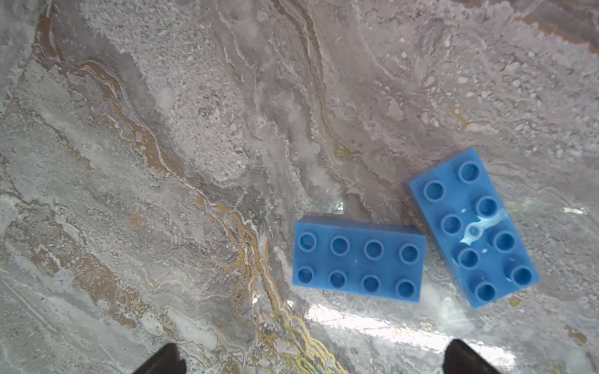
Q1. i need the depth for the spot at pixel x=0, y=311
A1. 8.3 in

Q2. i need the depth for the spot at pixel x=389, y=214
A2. 5.7 in

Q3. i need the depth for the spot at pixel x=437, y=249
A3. 5.5 in

